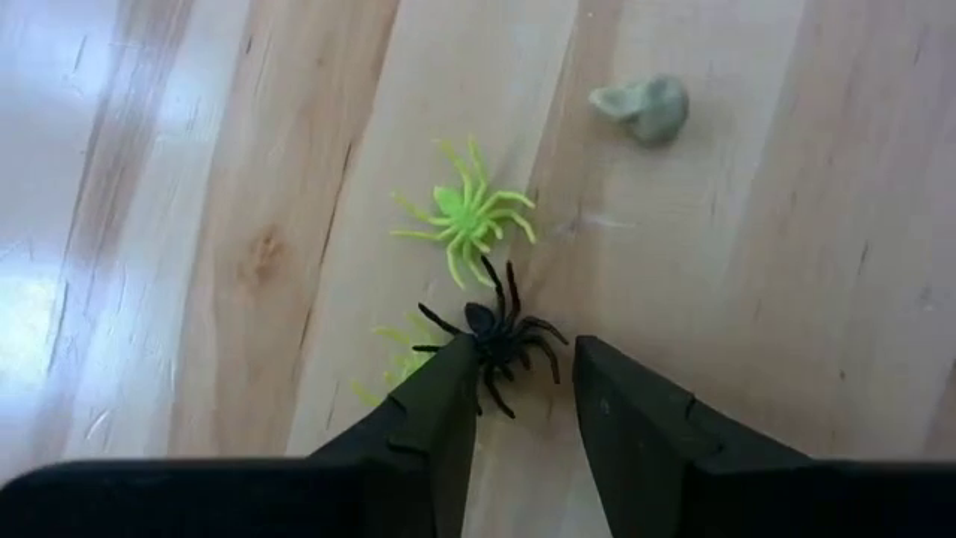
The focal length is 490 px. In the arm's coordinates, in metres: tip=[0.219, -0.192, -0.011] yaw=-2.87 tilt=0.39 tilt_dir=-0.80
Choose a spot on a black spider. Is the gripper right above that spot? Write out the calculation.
Black spider: at (502, 336)
Going straight down, the gripper lands at: (527, 357)
Offset right in the image ≈ -0.006 m
Offset up in the image ≈ 0.005 m
Image right, in the arm's axes = (cos(yaw), sin(yaw)) = (cos(-2.87), sin(-2.87)) = (-0.963, -0.268)
Image up, in the arm's axes = (-sin(yaw), cos(yaw)) = (0.268, -0.963)
Move = offset right * image right + offset up * image up = -0.006 * (-0.963, -0.268) + 0.005 * (0.268, -0.963) = (0.007, -0.003) m
Target = tip + move = (0.219, -0.192) + (0.007, -0.003) = (0.226, -0.195) m
Length of the move = sqrt(0.007^2 + (-0.003)^2) = 0.008 m
Lined up (within 0.02 m)? 0.008 < 0.02, so yes
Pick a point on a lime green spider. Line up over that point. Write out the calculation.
Lime green spider: at (471, 224)
Going straight down, the gripper lands at: (527, 357)
Offset right in the image ≈ -0.013 m
Offset up in the image ≈ 0.031 m
Image right, in the arm's axes = (cos(yaw), sin(yaw)) = (cos(-2.87), sin(-2.87)) = (-0.963, -0.268)
Image up, in the arm's axes = (-sin(yaw), cos(yaw)) = (0.268, -0.963)
Move = offset right * image right + offset up * image up = -0.013 * (-0.963, -0.268) + 0.031 * (0.268, -0.963) = (0.021, -0.026) m
Target = tip + move = (0.219, -0.192) + (0.021, -0.026) = (0.240, -0.218) m
Length of the move = sqrt(0.021^2 + (-0.026)^2) = 0.033 m
Lined up already (within 0.02 m)? 0.033 >= 0.02, so no
